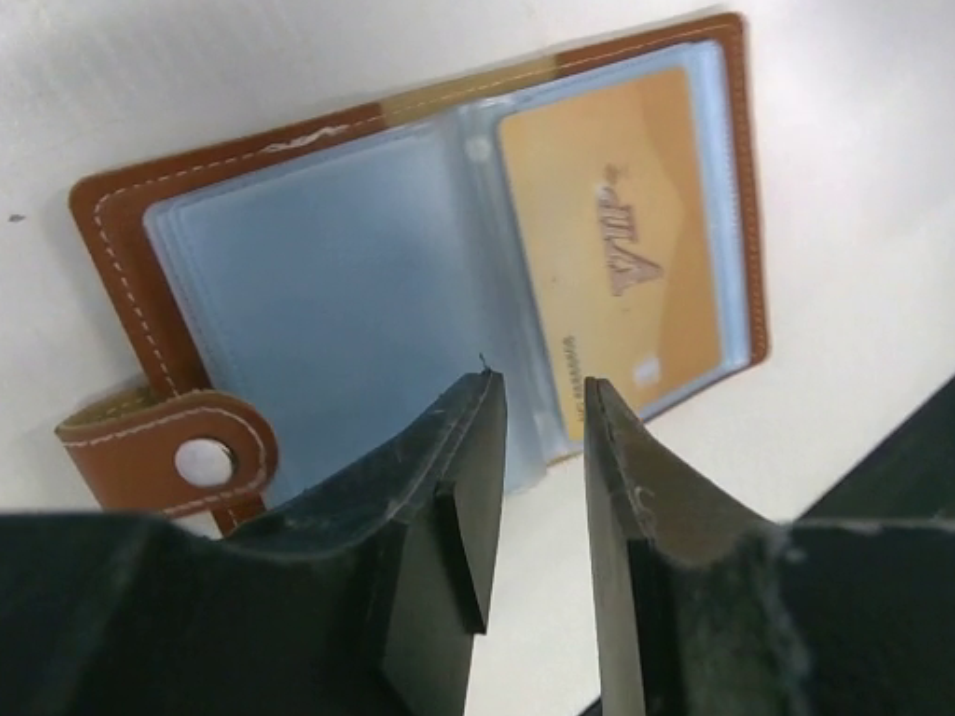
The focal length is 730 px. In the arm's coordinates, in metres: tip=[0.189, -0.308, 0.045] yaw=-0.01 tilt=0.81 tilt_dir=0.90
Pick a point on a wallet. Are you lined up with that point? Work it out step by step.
Wallet: at (539, 222)
Going straight down, the gripper lands at: (481, 346)
Offset right in the image ≈ 0.016 m
Offset up in the image ≈ 0.028 m
Image right, in the arm's axes = (cos(yaw), sin(yaw)) = (cos(-0.01), sin(-0.01)) = (1.000, -0.010)
Image up, in the arm's axes = (-sin(yaw), cos(yaw)) = (0.010, 1.000)
Move = offset right × image right + offset up × image up = 0.016 × (1.000, -0.010) + 0.028 × (0.010, 1.000) = (0.016, 0.028) m
New position = tip + move = (0.189, -0.308) + (0.016, 0.028) = (0.205, -0.280) m
Distance to move = √(0.016² + 0.028²) = 0.032 m
Lined up (within 0.02 m)? 0.032 ≥ 0.02, so no
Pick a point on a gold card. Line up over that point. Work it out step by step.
Gold card: at (601, 163)
Going straight down, the gripper lands at: (481, 346)
Offset right in the image ≈ 0.033 m
Offset up in the image ≈ 0.040 m
Image right, in the arm's axes = (cos(yaw), sin(yaw)) = (cos(-0.01), sin(-0.01)) = (1.000, -0.010)
Image up, in the arm's axes = (-sin(yaw), cos(yaw)) = (0.010, 1.000)
Move = offset right × image right + offset up × image up = 0.033 × (1.000, -0.010) + 0.040 × (0.010, 1.000) = (0.033, 0.040) m
New position = tip + move = (0.189, -0.308) + (0.033, 0.040) = (0.222, -0.268) m
Distance to move = √(0.033² + 0.040²) = 0.052 m
Lined up to begin with (within 0.02 m)? 0.052 ≥ 0.02, so no
